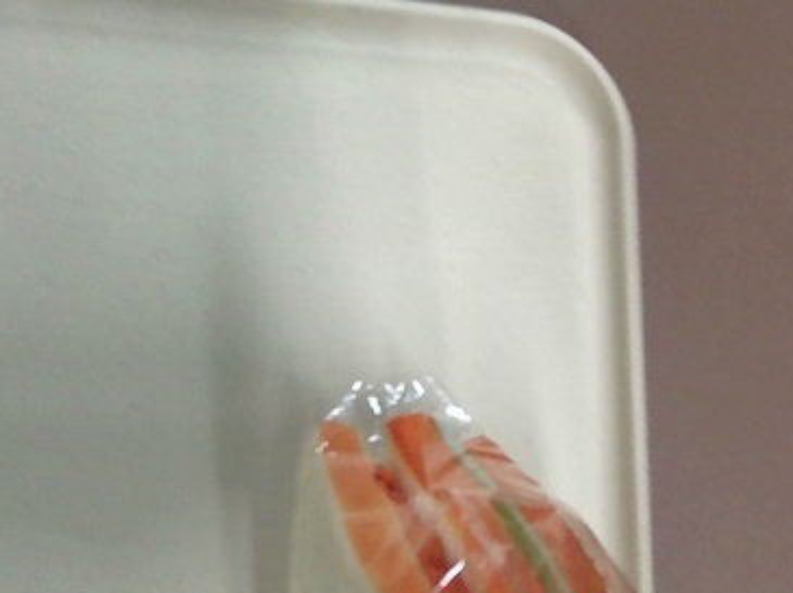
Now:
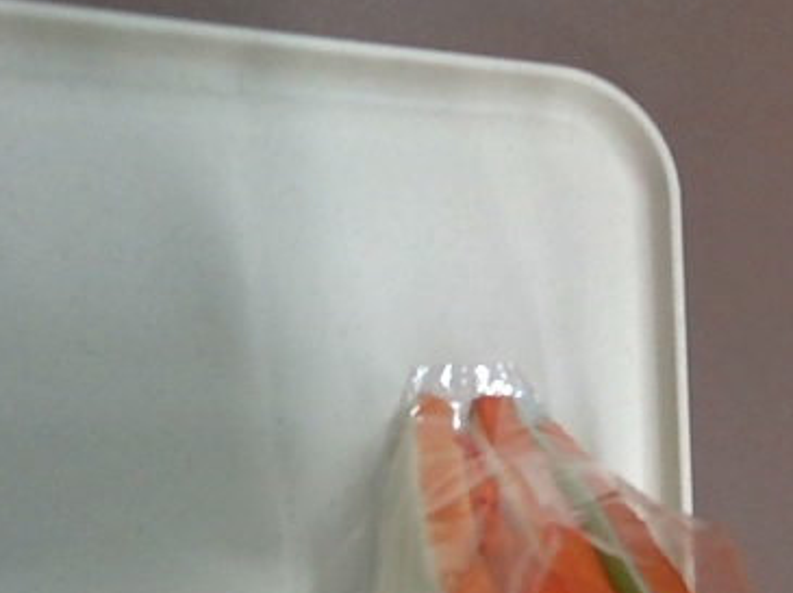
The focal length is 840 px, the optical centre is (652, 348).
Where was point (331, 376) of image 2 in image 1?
[289, 311]
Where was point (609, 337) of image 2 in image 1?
[564, 278]
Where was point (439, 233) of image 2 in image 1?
[395, 175]
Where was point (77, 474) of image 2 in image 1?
[42, 399]
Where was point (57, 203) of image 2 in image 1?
[20, 140]
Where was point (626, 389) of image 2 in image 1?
[581, 329]
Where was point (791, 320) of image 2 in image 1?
[747, 265]
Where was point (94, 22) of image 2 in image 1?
out of view
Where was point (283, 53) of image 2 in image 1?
out of view
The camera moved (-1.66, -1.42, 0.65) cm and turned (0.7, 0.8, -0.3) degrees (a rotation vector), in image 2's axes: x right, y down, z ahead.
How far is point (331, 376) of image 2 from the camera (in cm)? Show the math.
Match in image 1: (289, 311)
Lens distortion: small
Without the rotation = (289, 311) rotated by (-0.7, -0.8, 0.3) degrees = (275, 319)
Parallax in y = 319 − 376 = -57 px
Pixels from centre = 319 − 348 = -29 px
Depth = (focal length × move down − pixels from centre × move ahead) ÷ parallax = (840 × (-1.42) − (-29) × 0.65) ÷ (-57) = (-1192.8 − (-18.85)) ÷ (-57) = -1173.95 ÷ (-57) = 20.6 cm
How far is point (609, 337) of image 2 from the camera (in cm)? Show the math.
Match in image 1: (564, 278)
Lens distortion: small
Without the rotation = (564, 278) rotated by (-0.7, -0.8, 0.3) degrees = (553, 288)
Parallax in x = 553 − 609 = -56 px
Pixels from centre = 553 − 652 = -99 px
Depth = (focal length × move right − pixels from centre × move ahead) ÷ parallax = (840 × (-1.66) − (-99) × 0.65) ÷ (-56) = (-1394.4 − (-64.35)) ÷ (-56) = -1330.05 ÷ (-56) = 23.8 cm
